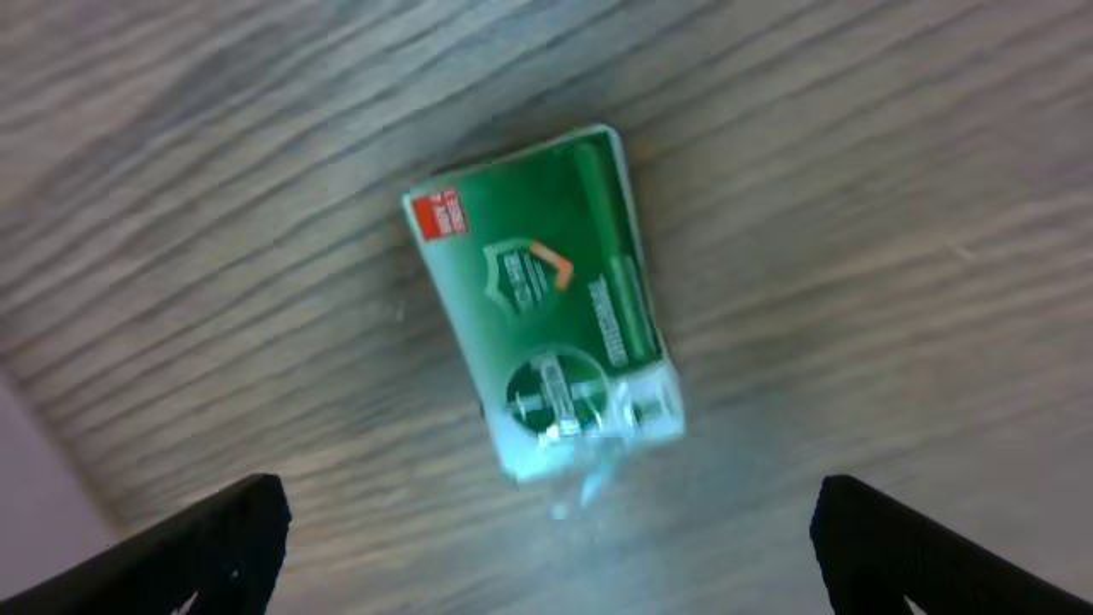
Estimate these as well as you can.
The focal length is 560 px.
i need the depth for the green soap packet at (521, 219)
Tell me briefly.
The z-distance from the camera to the green soap packet at (521, 219) is 5.5 in.
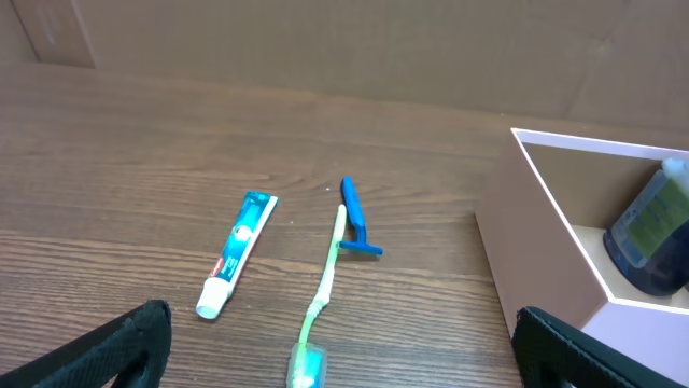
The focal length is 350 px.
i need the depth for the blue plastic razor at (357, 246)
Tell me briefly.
The z-distance from the camera to the blue plastic razor at (357, 246) is 12.4 in.
